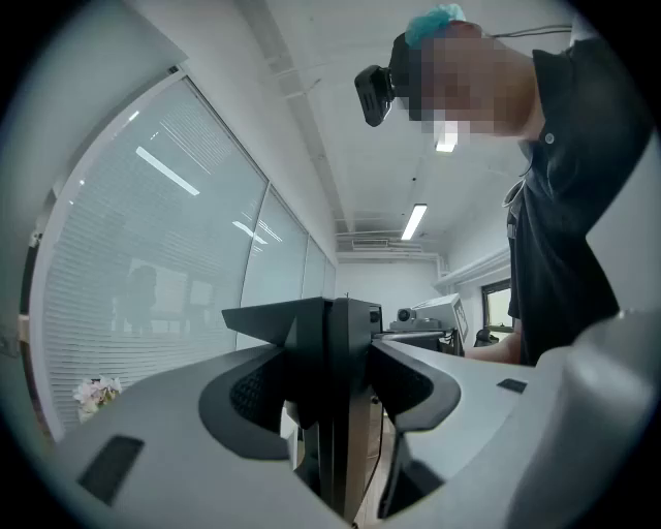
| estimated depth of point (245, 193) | 1.00 meters |
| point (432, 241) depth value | 3.50 meters |
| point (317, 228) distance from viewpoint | 2.32 meters |
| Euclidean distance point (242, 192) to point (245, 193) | 0.03 meters |
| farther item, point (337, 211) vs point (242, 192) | point (337, 211) |
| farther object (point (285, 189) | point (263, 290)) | point (285, 189) |
